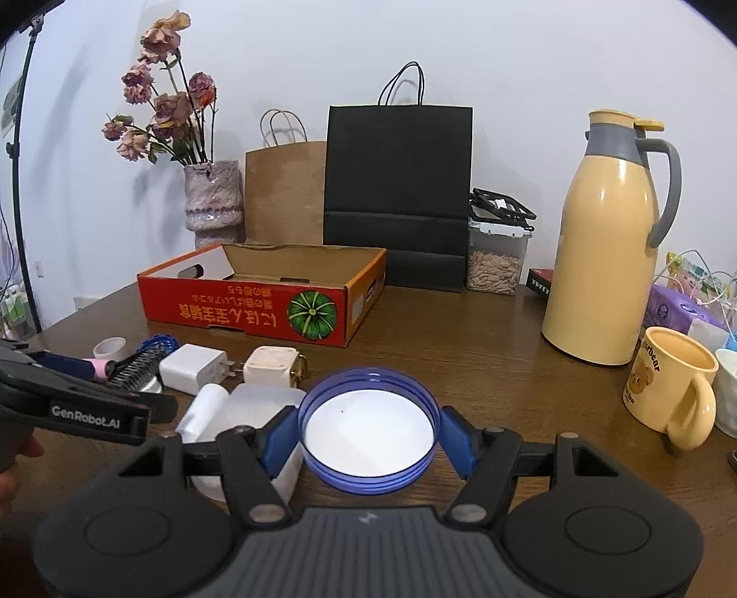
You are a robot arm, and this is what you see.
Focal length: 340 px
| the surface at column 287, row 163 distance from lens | 61 cm. |
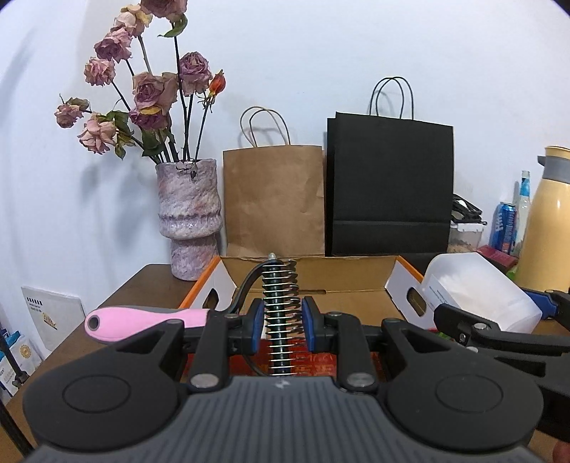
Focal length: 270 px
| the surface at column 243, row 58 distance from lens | 49 cm. |
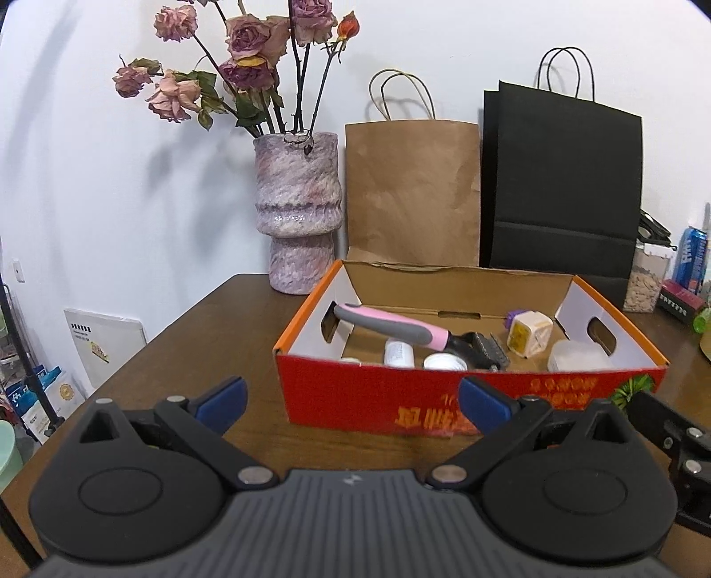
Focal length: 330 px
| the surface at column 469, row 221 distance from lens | 45 cm. |
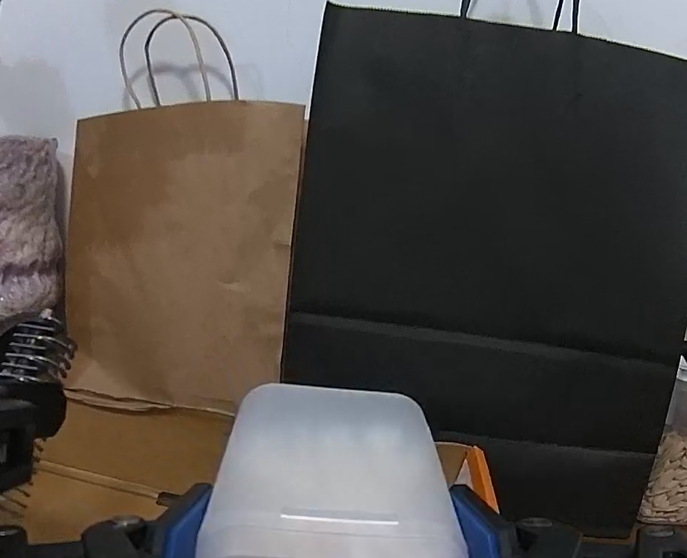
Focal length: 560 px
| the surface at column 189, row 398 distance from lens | 39 cm. |
